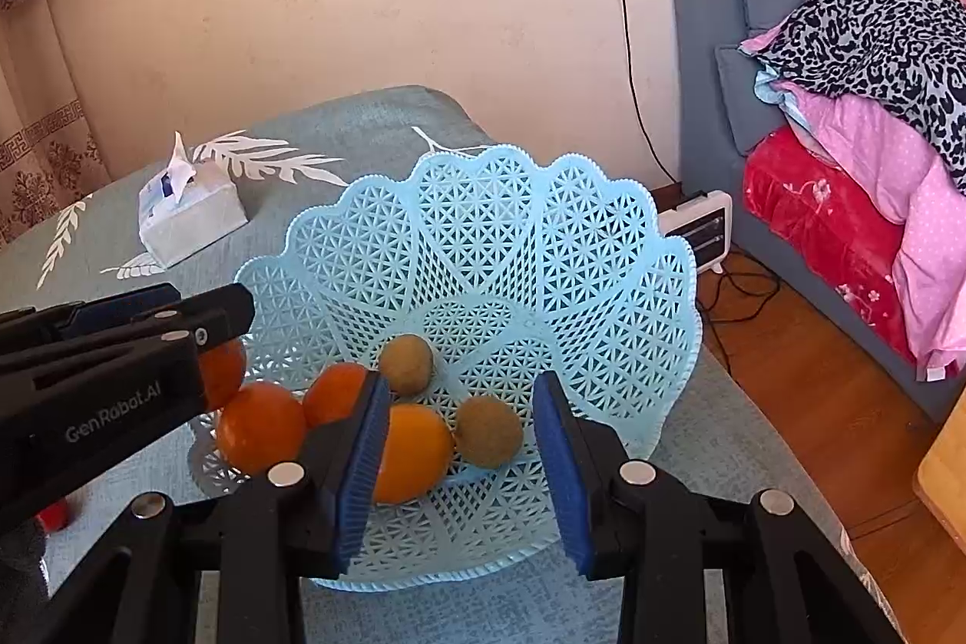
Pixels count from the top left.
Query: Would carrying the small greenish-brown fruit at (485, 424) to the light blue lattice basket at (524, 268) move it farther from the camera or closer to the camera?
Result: farther
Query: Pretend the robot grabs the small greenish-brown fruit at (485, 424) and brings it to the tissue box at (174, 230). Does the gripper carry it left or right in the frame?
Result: left
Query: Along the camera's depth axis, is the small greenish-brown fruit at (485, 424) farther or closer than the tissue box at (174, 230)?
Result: closer
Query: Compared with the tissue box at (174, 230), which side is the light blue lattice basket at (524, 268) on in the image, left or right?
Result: right
